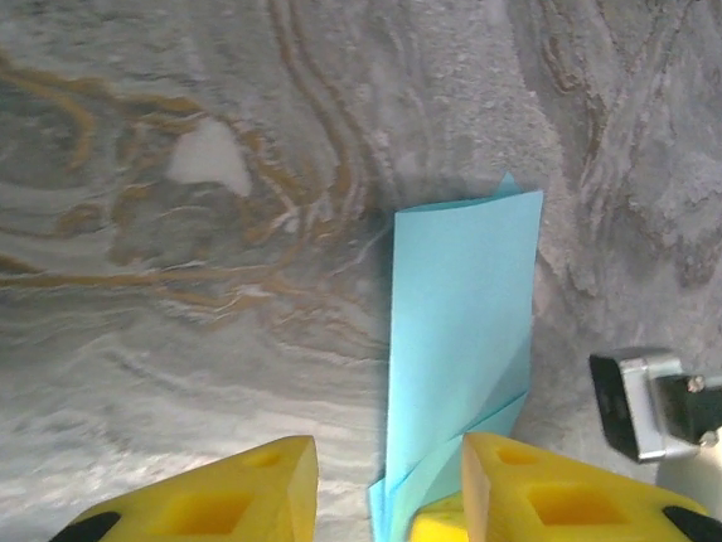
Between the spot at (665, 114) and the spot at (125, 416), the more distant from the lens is the spot at (665, 114).
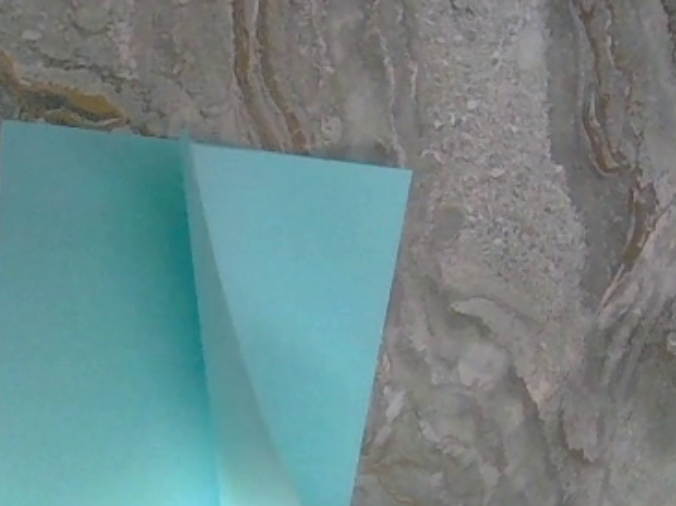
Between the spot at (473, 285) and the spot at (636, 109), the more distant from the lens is the spot at (636, 109).
